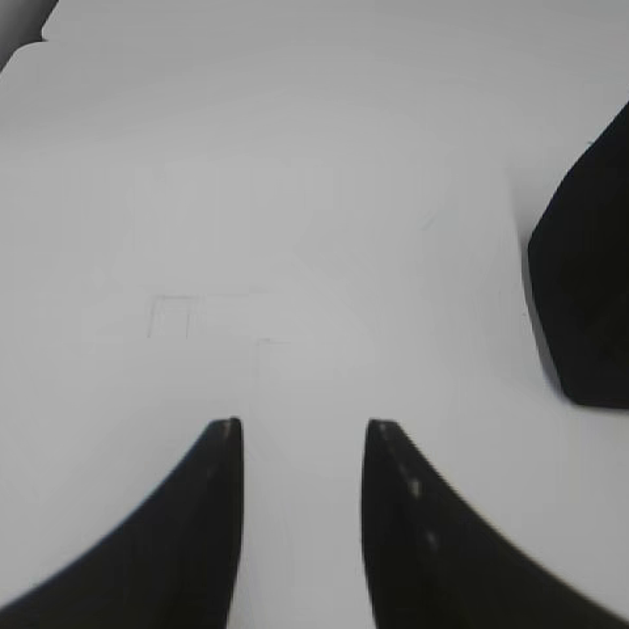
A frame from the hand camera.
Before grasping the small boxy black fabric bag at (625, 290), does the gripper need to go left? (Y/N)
N.

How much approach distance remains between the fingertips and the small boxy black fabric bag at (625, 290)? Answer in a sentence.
Along the tool axis, the small boxy black fabric bag at (625, 290) sits beyond the tool tip by 0.236 meters.

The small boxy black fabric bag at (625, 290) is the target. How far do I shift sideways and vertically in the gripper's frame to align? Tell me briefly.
Move 0.179 meters right and 0.049 meters down.

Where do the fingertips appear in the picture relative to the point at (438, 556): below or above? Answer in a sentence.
The fingertips appear above the point at (438, 556) in the picture.

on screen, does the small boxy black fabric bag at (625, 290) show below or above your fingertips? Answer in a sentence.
The small boxy black fabric bag at (625, 290) appears above the fingertips in the camera image.

